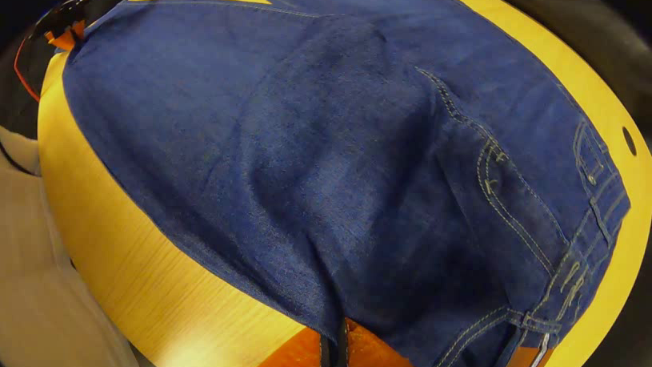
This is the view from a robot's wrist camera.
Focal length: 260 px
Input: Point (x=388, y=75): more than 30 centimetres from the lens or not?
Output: No.
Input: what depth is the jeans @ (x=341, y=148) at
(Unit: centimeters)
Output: 13.8 centimetres.
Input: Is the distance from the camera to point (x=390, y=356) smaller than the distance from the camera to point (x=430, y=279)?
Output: Yes.
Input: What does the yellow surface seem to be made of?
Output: Wood or wood-look laminate
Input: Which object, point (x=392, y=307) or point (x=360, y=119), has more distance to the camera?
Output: Point (x=360, y=119).
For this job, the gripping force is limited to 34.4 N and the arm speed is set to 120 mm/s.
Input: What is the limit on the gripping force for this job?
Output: 34.4 N
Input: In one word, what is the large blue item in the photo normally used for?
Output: Wearing
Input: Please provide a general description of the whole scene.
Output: A blue denim garment with pale stitching lies spread across a yellow, wood-grained tabletop, with some folds in its fabric. Orange and black gripper parts are visible at the bottom edge, and another orange piece with a thin red wire appears at the upper left. Beige fabric can be seen beyond the table's edge at the lower left.
